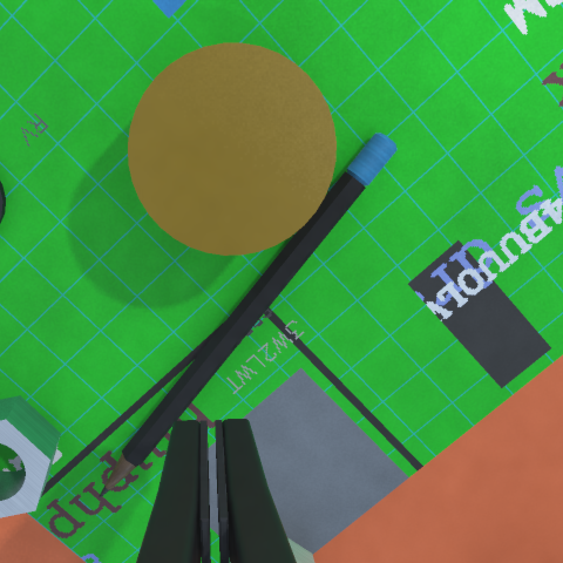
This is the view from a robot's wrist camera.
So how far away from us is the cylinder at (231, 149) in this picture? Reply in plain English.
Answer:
Maybe 15.1 cm.
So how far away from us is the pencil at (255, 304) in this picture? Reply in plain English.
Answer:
Maybe 19.6 cm.
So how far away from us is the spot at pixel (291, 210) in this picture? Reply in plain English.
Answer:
Maybe 15.5 cm.
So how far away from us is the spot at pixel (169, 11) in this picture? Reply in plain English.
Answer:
Maybe 18.1 cm.
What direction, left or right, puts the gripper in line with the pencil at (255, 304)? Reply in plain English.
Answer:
The pencil at (255, 304)? right.
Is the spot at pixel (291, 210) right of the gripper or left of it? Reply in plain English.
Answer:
Right for the spot at pixel (291, 210).
